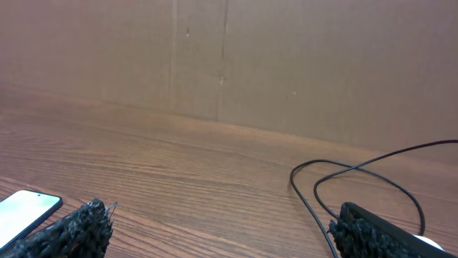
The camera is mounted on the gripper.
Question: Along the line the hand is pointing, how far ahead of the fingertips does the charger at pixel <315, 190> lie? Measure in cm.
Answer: Approximately 25.7 cm.

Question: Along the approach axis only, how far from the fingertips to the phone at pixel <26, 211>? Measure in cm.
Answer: Approximately 16.2 cm.

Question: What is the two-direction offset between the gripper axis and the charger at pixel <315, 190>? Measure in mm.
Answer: Right by 155 mm / down by 200 mm.

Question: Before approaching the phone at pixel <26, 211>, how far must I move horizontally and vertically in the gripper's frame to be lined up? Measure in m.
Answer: Left by 0.272 m / down by 0.159 m.

